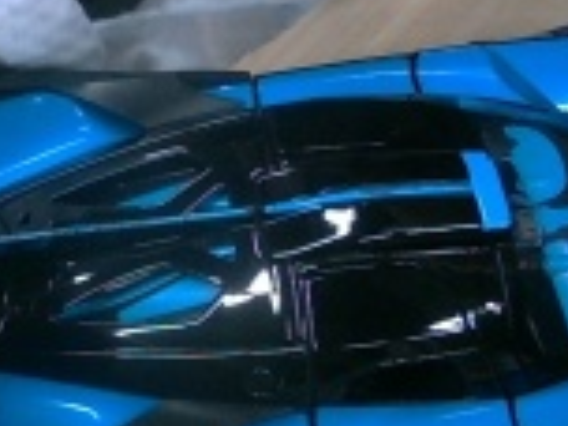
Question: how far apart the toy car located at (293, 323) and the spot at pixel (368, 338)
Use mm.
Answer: The straight-line distance between the toy car located at (293, 323) and the spot at pixel (368, 338) is 9 millimetres.

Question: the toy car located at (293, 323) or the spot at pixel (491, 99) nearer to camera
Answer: Looking at the toy car located at (293, 323) and the spot at pixel (491, 99), the camera sits closer to the toy car located at (293, 323).

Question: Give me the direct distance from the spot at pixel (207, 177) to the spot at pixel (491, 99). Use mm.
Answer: distance from the spot at pixel (207, 177) to the spot at pixel (491, 99) is roughly 48 millimetres

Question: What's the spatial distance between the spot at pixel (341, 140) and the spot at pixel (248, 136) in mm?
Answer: Going straight from the spot at pixel (341, 140) to the spot at pixel (248, 136) covers 13 millimetres.

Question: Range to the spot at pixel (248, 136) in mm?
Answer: The range from the camera to the spot at pixel (248, 136) is 113 millimetres.

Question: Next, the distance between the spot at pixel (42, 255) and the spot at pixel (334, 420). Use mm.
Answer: The distance separating the spot at pixel (42, 255) and the spot at pixel (334, 420) is roughly 42 millimetres.

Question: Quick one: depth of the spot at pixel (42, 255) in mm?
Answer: Measured from the camera, the spot at pixel (42, 255) is 101 millimetres away.

